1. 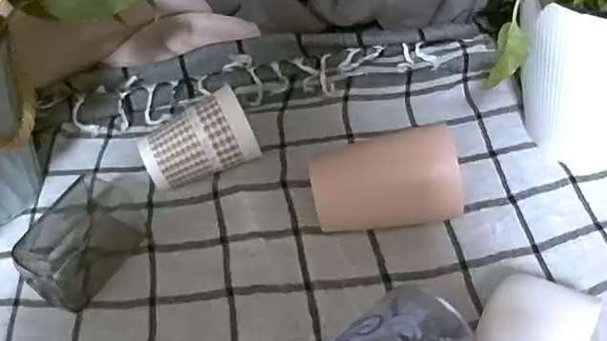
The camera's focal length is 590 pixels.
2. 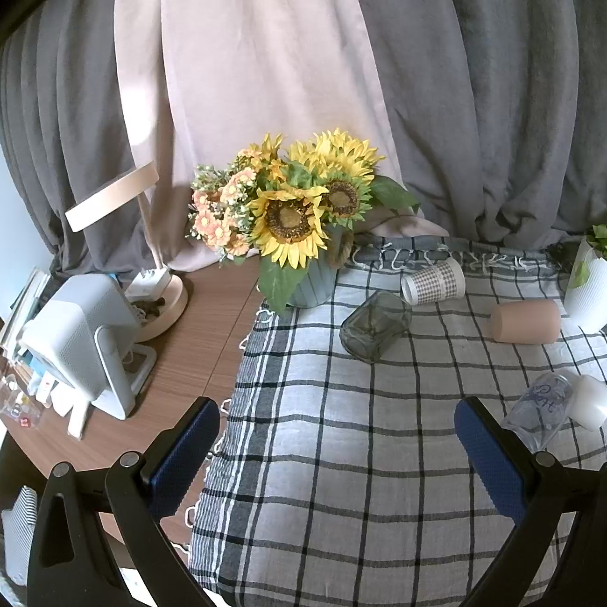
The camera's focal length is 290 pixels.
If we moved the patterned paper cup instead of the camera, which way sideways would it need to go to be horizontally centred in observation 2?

left

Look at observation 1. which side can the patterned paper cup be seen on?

left

